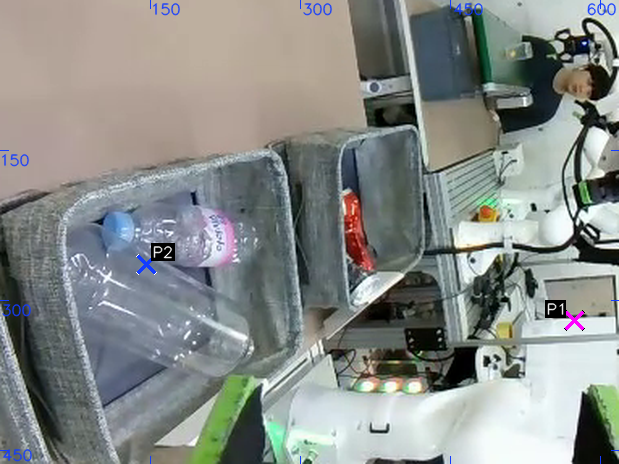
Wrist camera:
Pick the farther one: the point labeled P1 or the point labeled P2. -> The point labeled P1.
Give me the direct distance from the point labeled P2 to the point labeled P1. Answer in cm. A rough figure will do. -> 215 cm.
